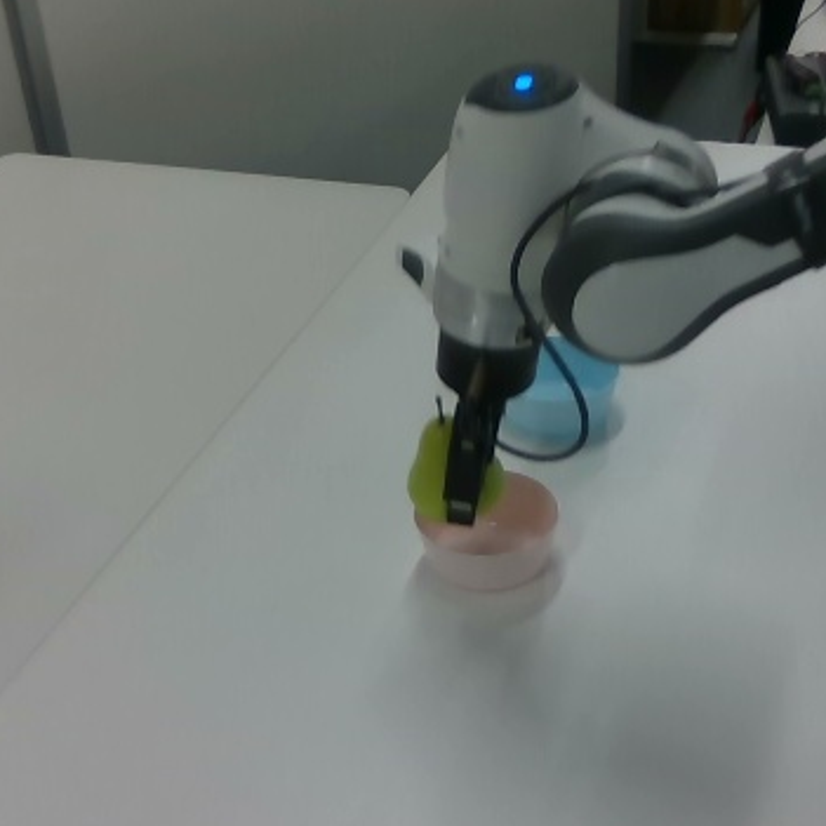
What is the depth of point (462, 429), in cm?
104.3
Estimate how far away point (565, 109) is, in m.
0.88
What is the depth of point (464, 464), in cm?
103.0
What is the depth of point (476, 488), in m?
1.04
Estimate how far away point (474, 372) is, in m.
1.01
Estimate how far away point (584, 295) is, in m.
0.84
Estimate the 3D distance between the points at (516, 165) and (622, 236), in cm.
9.6
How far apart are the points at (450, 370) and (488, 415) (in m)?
0.04
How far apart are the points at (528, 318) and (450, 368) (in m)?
0.07
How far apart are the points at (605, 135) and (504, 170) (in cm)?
6.7
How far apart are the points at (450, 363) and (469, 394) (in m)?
0.03
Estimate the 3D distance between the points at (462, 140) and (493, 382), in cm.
18.4
